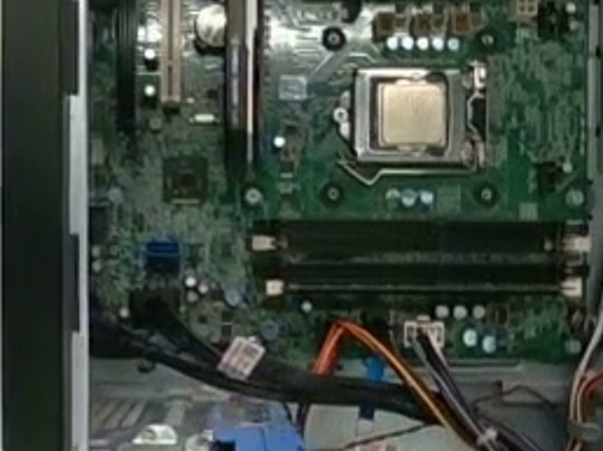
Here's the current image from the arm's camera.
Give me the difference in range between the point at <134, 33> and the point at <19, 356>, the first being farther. 16.3 cm
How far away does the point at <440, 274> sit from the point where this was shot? 45.3 cm
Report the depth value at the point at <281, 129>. 45.9 cm
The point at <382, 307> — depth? 44.9 cm
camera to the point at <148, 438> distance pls 30.3 cm
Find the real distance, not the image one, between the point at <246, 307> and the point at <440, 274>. 9.5 cm
